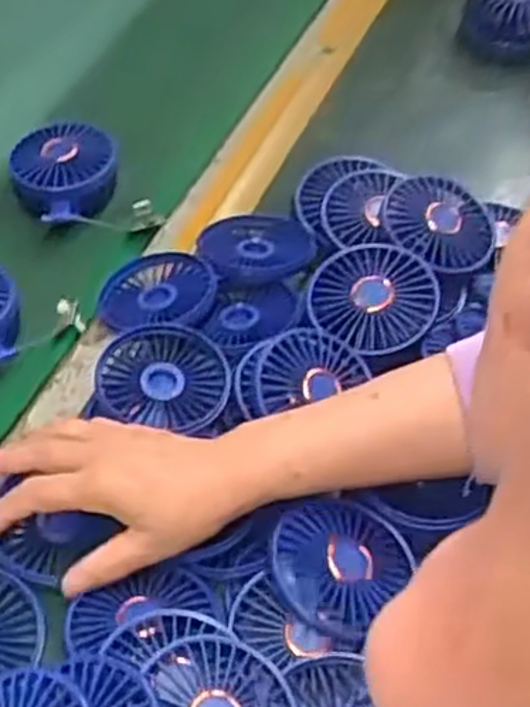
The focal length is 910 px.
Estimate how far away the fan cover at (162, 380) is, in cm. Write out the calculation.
Edge pixels: (93, 380), (231, 380)
Real size ≈ 9.4 cm
Size in pixels = 231 - 93 = 138 px
Distance = focal length · real size / size in pixels = 910 · 9.4 / 138 = 62.0 cm
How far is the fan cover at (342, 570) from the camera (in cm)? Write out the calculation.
Edge pixels: (279, 515), (388, 601)
Real size ≈ 8.0 cm
Size in pixels = √((388 - 279)² + (601 - 515)²) = 139 px
Distance = focal length · real size / size in pixels = 910 · 8.0 / 139 = 52.4 cm
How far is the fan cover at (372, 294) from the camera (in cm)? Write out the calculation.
Edge pixels: (305, 301), (440, 301)
Real size ≈ 9.4 cm
Size in pixels = 440 - 305 = 135 px
Distance = focal length · real size / size in pixels = 910 · 9.4 / 135 = 63.4 cm
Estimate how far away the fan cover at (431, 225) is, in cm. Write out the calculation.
Edge pixels: (382, 225), (494, 225)
Real size ≈ 8.5 cm
Size in pixels = 494 - 382 = 112 px
Distance = focal length · real size / size in pixels = 910 · 8.5 / 112 = 69.1 cm
